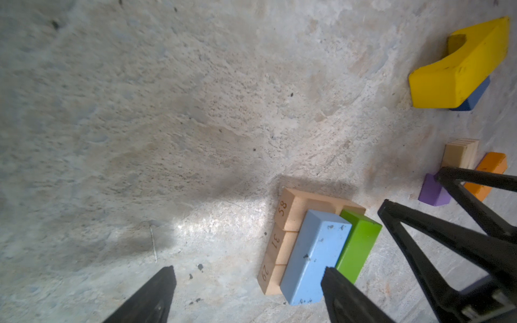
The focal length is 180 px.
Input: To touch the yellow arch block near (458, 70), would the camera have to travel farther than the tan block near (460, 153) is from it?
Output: no
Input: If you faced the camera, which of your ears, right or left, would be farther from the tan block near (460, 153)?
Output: right
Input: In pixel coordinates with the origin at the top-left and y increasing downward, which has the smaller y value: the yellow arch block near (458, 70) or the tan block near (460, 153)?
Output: the yellow arch block
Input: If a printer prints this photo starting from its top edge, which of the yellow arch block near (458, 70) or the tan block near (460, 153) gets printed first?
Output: the yellow arch block
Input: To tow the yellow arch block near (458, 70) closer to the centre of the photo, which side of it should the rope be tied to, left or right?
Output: left
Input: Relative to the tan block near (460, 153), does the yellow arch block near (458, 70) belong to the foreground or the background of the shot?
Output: the foreground
